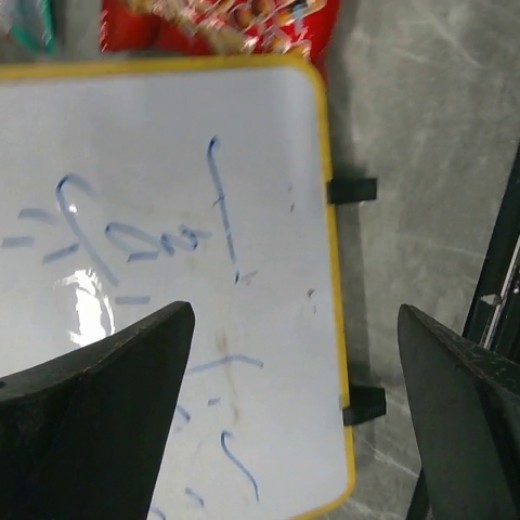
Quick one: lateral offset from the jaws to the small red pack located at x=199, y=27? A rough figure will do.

Approximately 6 centimeters left.

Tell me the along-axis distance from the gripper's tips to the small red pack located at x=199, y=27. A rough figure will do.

The small red pack located at x=199, y=27: 15 centimeters.

